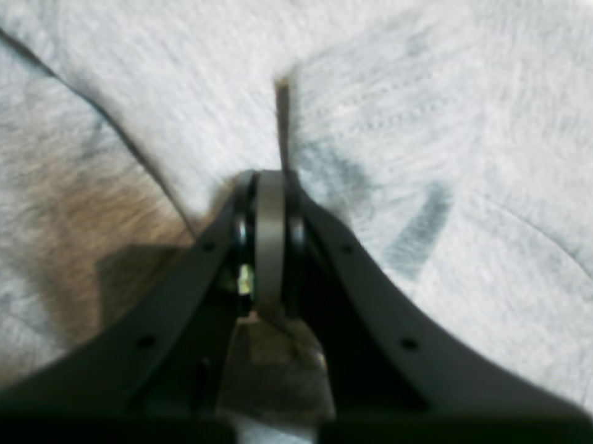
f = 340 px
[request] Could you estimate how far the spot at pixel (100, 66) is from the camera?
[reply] 3.5 inches.
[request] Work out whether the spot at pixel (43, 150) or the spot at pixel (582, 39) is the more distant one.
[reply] The spot at pixel (582, 39).
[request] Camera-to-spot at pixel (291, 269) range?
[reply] 3.6 inches.
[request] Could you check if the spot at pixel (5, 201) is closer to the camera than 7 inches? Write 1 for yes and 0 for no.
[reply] 1
